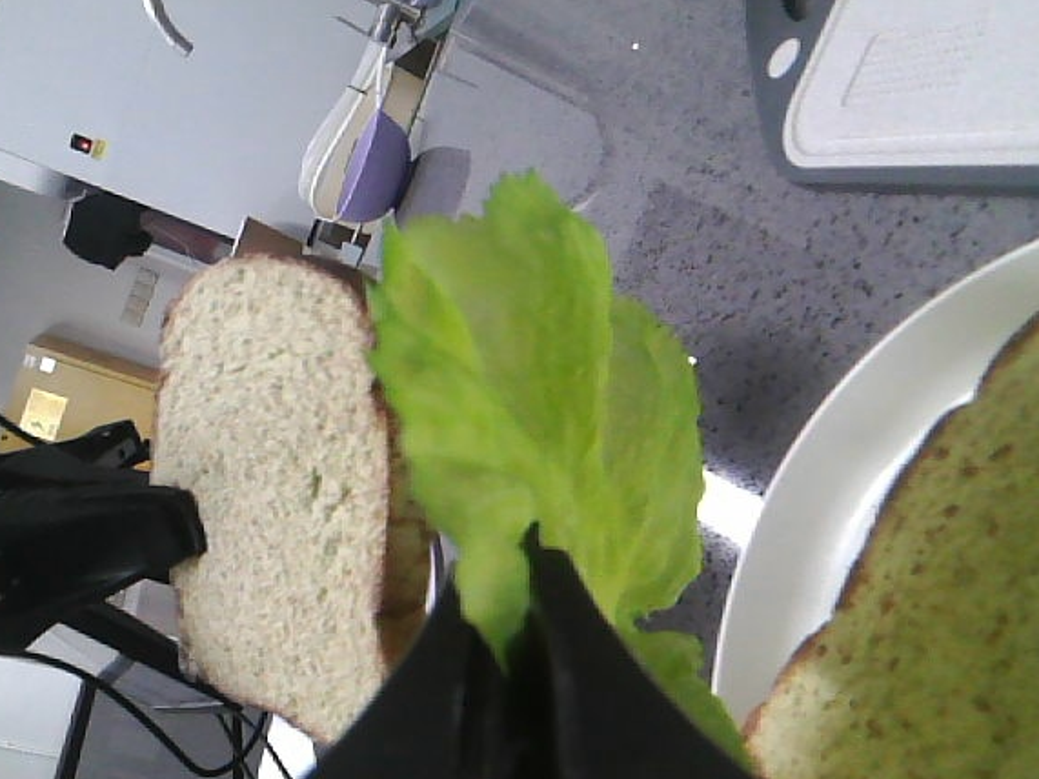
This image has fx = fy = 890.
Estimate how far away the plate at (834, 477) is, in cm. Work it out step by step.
Real size ≈ 12.3 cm
Edge pixels: (715, 654), (1026, 246)
Size in the image = √((1026 - 715)² + (654 - 246)²) = 513 px
Depth = focal length × real size / size in the image = 890 × 12.3 / 513 = 21.3 cm
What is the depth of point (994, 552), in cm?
17.0
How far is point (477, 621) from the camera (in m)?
0.094
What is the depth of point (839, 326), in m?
0.272
